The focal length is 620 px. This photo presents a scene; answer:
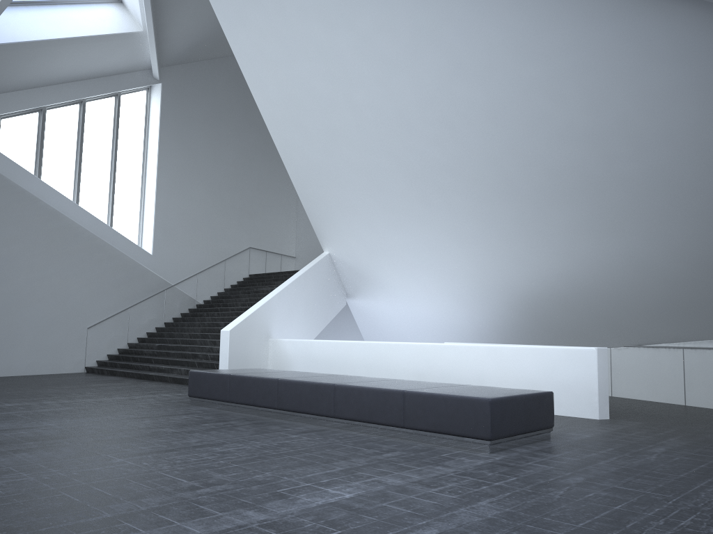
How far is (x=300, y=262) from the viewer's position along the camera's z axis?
27620 mm

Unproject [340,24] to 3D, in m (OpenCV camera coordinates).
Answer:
(-0.30, -4.42, 11.26)

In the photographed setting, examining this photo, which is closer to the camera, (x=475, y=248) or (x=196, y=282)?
(x=475, y=248)

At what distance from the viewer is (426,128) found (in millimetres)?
11920

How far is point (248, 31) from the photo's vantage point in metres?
13.1

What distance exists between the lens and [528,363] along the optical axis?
10256 millimetres

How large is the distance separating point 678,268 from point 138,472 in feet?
30.4

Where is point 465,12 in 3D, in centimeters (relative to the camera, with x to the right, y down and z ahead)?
(166, -388, 942)

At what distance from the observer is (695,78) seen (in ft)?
26.2

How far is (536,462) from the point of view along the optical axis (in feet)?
19.8

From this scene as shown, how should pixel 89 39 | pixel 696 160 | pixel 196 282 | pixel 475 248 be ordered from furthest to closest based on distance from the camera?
pixel 196 282
pixel 89 39
pixel 475 248
pixel 696 160

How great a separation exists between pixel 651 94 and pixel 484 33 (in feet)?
8.53

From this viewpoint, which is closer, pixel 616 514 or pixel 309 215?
pixel 616 514

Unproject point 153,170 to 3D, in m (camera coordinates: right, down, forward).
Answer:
(-6.77, -3.22, 20.60)

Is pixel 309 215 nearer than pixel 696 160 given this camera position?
No

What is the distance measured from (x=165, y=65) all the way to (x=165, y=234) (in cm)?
575

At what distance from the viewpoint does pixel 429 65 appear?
1066cm

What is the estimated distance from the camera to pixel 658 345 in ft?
40.9

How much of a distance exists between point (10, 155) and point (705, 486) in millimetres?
17443

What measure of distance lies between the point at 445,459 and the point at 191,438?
9.52ft

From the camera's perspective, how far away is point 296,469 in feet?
18.1

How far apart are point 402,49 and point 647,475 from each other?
26.0ft

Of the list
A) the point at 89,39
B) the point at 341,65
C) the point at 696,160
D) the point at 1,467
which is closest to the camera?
the point at 1,467
